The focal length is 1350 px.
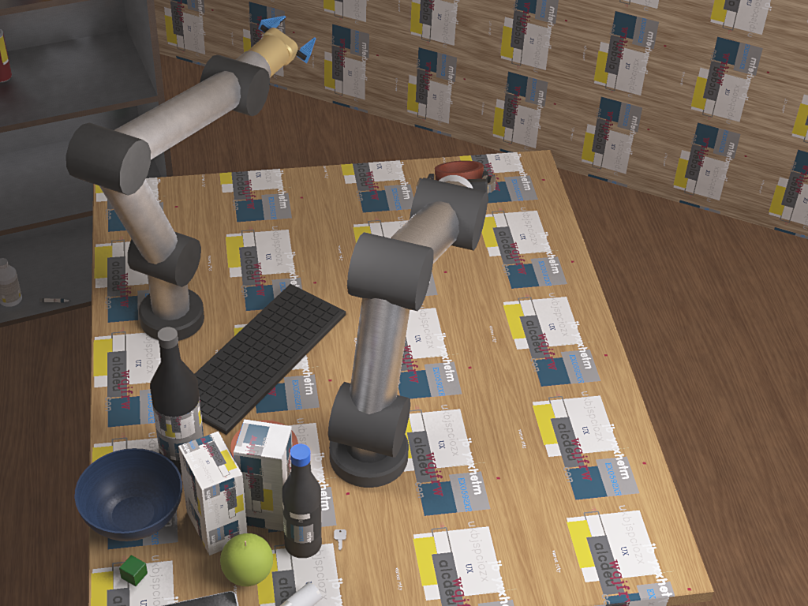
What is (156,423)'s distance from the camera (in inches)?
86.67

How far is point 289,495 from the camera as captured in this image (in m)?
2.061

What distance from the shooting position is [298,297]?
2560mm

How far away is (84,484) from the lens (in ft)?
7.176

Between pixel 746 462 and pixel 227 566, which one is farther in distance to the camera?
pixel 746 462

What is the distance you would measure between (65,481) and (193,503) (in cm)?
131.0

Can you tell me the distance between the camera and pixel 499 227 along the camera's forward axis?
108.15 inches

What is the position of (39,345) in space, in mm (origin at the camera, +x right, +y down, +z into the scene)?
(-984, 114, 3662)

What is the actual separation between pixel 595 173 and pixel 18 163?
173.9 centimetres

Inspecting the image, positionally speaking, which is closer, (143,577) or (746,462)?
(143,577)

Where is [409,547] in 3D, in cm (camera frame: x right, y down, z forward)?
(1.0, 39.3, 218.2)

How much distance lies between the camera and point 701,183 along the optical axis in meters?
4.102

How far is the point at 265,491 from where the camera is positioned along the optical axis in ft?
6.986

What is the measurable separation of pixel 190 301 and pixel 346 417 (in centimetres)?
48.0

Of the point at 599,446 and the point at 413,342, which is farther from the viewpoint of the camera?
the point at 413,342

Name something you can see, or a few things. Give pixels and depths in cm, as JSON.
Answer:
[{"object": "key", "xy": [340, 536], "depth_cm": 218.7}, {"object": "cube", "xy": [133, 570], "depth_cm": 209.8}]

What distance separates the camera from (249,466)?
2.091 m

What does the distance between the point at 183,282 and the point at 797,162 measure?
2.185m
